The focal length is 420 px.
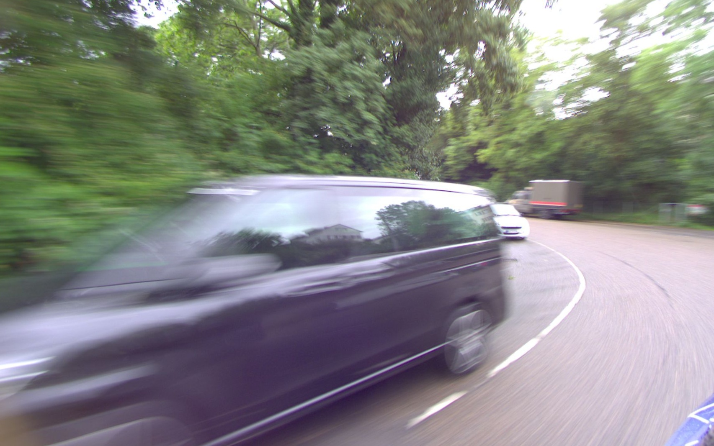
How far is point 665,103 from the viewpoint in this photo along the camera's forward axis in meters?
22.0

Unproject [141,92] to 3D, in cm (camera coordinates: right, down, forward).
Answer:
(-310, -182, 603)

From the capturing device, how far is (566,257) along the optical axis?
12.4m

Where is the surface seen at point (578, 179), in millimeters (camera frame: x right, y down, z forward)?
(19892, -3793, 36595)

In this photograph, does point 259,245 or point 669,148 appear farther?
point 669,148

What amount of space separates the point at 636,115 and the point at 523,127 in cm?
849

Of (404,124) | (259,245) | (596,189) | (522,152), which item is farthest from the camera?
(522,152)

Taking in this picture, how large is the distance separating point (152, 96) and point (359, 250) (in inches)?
202

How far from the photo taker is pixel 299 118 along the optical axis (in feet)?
38.9

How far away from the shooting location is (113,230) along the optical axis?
3467mm

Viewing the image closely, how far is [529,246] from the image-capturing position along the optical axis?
14.9m

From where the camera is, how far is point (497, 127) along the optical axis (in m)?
39.4

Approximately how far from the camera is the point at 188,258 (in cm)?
403

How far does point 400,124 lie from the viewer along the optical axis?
14.3 metres

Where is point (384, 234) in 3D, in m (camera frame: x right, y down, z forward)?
(0.26, 0.10, 3.87)

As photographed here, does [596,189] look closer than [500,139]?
Yes

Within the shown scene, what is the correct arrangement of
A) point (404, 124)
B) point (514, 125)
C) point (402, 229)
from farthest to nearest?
point (514, 125) > point (404, 124) > point (402, 229)

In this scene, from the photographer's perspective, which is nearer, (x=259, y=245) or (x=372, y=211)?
(x=259, y=245)

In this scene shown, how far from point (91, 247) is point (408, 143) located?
11.8 meters

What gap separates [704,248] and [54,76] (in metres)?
18.3

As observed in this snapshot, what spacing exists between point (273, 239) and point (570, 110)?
35319 millimetres

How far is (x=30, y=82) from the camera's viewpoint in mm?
5381

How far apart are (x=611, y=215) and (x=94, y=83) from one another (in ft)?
117
